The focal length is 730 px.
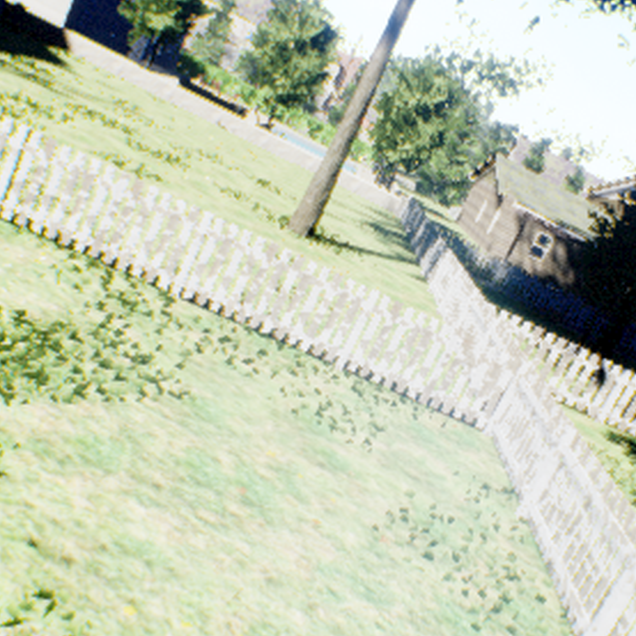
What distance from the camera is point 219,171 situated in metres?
23.9

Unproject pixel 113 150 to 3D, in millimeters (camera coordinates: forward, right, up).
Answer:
(19018, -4768, 4068)

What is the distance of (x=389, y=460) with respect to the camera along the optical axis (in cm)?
856

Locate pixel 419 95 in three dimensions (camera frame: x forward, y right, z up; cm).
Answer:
(3838, 553, 1169)

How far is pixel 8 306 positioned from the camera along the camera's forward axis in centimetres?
821

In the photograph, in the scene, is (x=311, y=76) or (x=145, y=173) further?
(x=311, y=76)

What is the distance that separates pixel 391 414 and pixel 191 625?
5542 mm

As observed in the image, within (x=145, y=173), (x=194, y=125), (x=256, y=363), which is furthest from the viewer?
(x=194, y=125)

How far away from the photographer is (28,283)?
9.01 meters

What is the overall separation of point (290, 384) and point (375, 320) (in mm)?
1799

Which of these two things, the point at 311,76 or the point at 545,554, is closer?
the point at 545,554

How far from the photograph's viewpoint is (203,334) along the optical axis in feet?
32.3

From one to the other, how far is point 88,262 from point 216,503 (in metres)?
5.27

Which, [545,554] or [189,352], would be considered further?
[189,352]

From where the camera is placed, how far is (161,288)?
10.8 metres

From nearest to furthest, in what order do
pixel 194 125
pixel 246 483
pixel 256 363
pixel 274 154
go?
pixel 246 483 < pixel 256 363 < pixel 194 125 < pixel 274 154

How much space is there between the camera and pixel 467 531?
7.67 metres

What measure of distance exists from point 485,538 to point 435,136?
3350 centimetres

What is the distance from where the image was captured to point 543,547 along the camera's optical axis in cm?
775

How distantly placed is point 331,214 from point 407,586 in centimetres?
2112

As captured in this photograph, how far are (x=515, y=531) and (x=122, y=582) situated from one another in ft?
15.6

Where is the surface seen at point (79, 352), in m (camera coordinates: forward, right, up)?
(7.89, -2.31, -0.35)

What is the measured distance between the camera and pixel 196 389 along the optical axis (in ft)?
26.9
